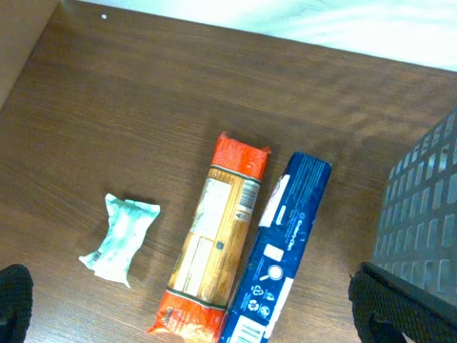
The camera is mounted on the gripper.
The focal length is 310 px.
**What two moves in the plane perpendicular to the gripper's axis would put the TCP in line with the orange pasta packet at (197, 293)? [inches] A rough figure will do. Return JSON. Positive means right and down.**
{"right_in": 0, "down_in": 10}

**Measure the gap from the fingertips to the pale green packet at (131, 214). [inches] A rough figure will do. Return JSON.**
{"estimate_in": 15}

**The blue box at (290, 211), left or right of the fingertips, and how much? [inches] A rough figure will do. Return JSON. Positive means right.**
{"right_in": 4}

**how far do I still have to push forward to be even with the orange pasta packet at (197, 293)
[inches] A rough figure will do. Return JSON.**
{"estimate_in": 9}

**How deep is the blue box relative to the fingertips, in the gripper's pointing direction? [inches] A rough figure will do. Return JSON.**
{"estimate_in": 10}

